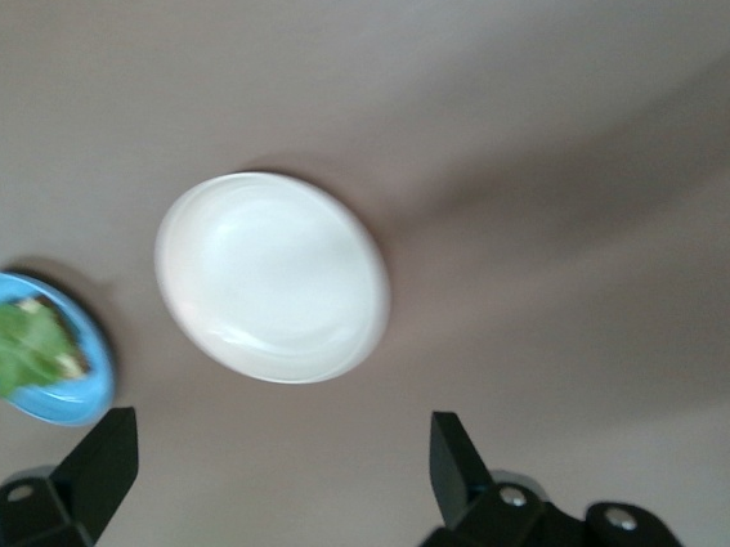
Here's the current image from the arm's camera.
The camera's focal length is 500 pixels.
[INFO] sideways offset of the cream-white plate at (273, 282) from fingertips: Left 28 millimeters
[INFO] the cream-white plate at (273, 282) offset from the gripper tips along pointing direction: 277 millimeters
